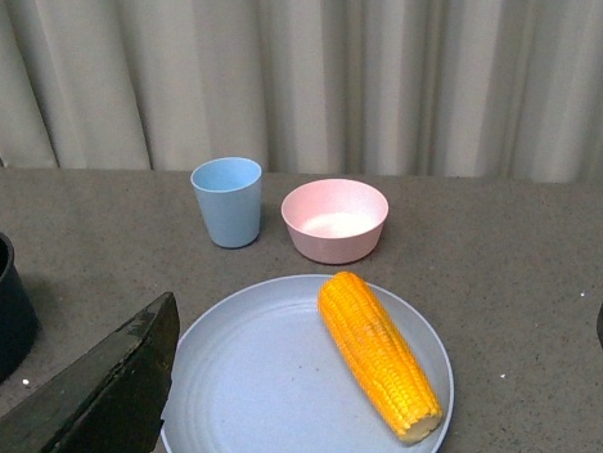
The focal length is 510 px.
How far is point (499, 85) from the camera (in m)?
0.673
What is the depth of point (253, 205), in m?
0.568
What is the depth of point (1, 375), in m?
0.430
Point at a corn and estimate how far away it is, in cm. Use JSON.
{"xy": [382, 354], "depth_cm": 38.5}
